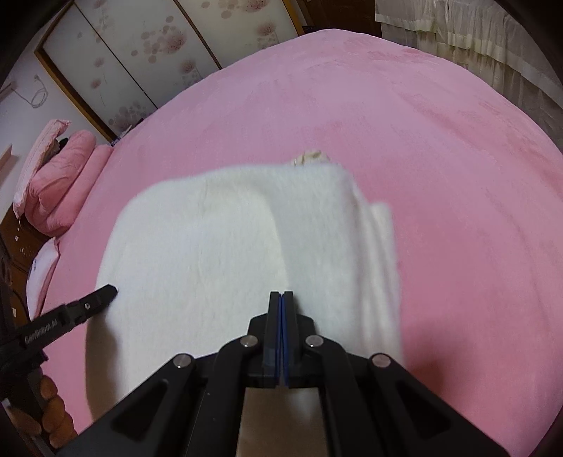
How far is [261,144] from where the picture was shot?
0.879 ft

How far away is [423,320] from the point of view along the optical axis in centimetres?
10.4

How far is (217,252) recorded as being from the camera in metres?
0.17

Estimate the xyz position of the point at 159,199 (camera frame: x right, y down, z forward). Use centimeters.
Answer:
(-15.4, -5.3, 23.7)

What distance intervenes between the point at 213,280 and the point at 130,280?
0.12m

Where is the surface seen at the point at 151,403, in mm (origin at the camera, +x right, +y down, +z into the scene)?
(-43, 54, 46)

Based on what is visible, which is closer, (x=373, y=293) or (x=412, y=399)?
(x=412, y=399)

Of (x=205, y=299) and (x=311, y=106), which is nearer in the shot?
(x=205, y=299)

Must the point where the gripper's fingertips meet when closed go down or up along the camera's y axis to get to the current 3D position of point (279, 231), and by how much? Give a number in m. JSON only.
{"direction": "up", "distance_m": 0.044}

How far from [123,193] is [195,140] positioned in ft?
0.83

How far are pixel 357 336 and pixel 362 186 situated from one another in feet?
0.40

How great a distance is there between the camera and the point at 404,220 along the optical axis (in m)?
0.14

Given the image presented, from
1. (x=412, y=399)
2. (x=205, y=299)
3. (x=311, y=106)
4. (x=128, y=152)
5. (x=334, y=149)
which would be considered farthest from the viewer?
(x=128, y=152)

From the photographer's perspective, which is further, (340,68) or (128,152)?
(128,152)

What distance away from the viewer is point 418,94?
21.1 centimetres

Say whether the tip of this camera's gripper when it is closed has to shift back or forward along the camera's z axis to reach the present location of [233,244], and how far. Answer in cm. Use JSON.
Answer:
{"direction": "forward", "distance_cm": 3.9}

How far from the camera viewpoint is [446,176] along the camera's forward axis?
5.51 inches

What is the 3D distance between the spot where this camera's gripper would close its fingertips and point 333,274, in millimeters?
35

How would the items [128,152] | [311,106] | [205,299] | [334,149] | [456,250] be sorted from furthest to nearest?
[128,152]
[311,106]
[334,149]
[205,299]
[456,250]

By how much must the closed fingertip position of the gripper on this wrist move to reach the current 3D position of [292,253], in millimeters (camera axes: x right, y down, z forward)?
(7, -28, 14)

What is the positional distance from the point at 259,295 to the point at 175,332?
8.0 centimetres

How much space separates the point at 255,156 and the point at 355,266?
0.644ft

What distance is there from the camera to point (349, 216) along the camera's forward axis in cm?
14.1

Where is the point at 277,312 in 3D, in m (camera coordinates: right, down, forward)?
(-0.002, 0.036, 0.104)

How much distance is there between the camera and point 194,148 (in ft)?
1.18

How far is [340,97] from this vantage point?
265 mm

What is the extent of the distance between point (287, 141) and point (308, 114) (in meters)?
0.07
